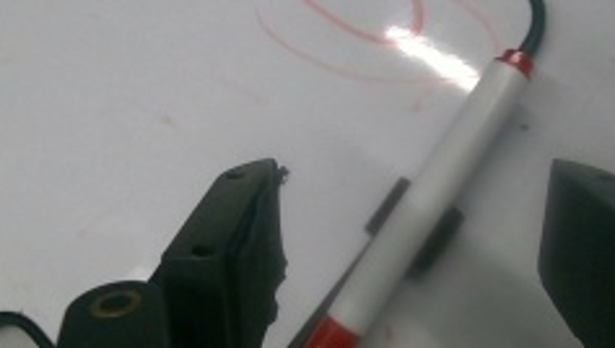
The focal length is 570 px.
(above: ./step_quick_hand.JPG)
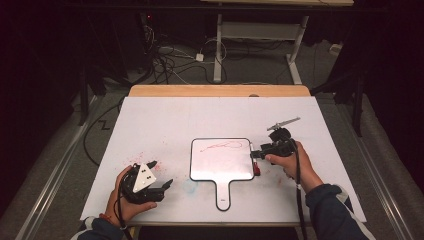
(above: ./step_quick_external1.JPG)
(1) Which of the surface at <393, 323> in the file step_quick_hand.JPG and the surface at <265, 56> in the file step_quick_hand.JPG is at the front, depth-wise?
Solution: The surface at <393, 323> in the file step_quick_hand.JPG
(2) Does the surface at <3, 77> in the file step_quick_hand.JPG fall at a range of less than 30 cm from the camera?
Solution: Yes
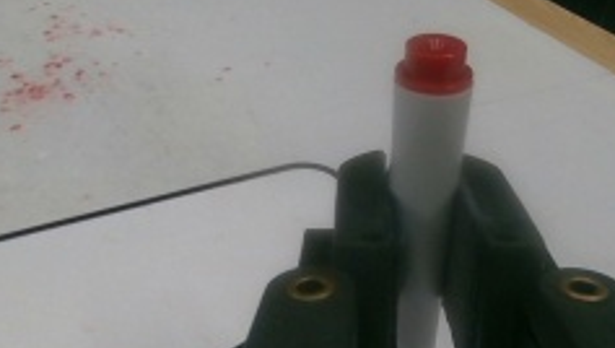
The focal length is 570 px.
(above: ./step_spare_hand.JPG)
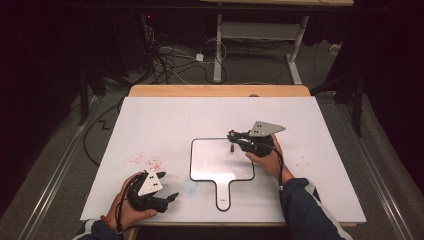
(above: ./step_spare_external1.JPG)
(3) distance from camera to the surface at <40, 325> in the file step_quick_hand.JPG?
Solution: 16.5 cm
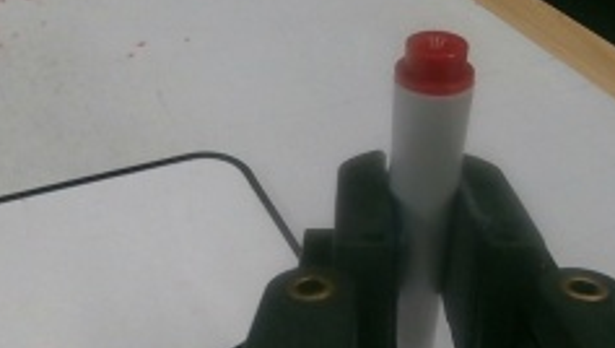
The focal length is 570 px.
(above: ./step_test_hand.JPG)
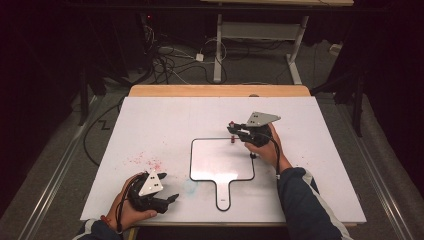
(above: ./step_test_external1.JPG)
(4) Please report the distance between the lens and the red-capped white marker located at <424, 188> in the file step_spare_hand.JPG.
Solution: 8.7 cm
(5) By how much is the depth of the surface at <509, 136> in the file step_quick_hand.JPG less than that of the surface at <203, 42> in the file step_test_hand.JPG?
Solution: 17.5 cm
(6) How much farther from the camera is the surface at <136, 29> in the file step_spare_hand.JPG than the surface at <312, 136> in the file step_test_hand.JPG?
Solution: 10.2 cm
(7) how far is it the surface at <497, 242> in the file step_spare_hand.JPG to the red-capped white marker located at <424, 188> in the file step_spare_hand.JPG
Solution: 1.7 cm
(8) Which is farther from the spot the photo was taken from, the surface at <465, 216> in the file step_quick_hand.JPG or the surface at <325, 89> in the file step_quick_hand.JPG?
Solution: The surface at <325, 89> in the file step_quick_hand.JPG
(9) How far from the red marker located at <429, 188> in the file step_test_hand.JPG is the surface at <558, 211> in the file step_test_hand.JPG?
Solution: 17.2 cm
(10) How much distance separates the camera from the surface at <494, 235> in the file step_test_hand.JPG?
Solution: 7.4 cm
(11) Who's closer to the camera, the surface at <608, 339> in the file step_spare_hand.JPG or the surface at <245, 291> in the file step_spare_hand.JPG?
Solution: The surface at <608, 339> in the file step_spare_hand.JPG
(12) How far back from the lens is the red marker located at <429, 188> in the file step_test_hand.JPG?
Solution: 8.7 cm
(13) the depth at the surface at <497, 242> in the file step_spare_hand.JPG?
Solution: 7.3 cm
